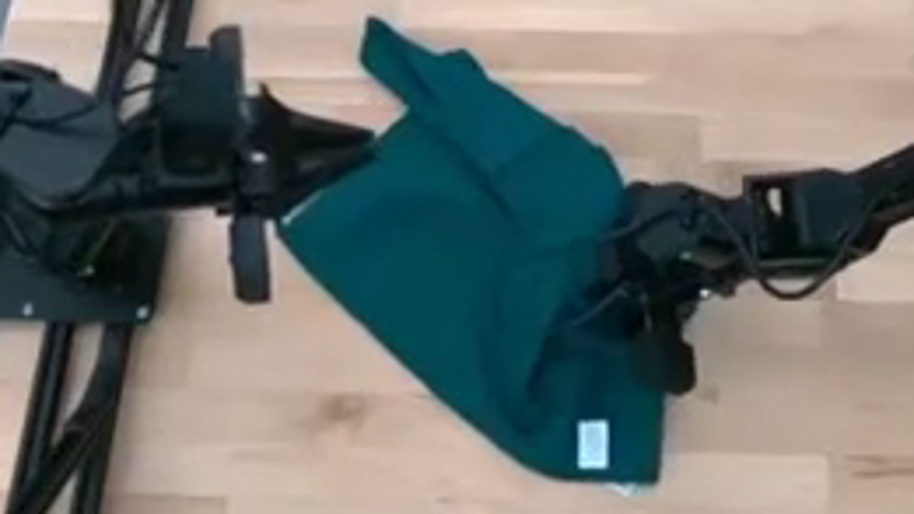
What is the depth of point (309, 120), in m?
0.72
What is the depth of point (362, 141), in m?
0.73
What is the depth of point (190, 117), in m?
0.62
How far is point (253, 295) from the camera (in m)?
0.66
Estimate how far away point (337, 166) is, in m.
0.71
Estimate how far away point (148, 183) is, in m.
0.66
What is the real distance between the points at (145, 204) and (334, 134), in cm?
12.2
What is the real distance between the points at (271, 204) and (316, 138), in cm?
5.8
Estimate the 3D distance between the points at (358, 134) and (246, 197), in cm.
8.6
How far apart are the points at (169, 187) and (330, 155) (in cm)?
9.8
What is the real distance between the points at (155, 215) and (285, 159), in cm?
8.9
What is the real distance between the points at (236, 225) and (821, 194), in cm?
43.1
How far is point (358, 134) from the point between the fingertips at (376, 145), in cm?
1.4
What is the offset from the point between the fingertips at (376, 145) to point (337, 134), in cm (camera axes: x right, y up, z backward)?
-2.3, 0.7, 0.9
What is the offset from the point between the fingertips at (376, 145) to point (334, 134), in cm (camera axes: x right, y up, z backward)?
-2.6, 0.7, 0.9
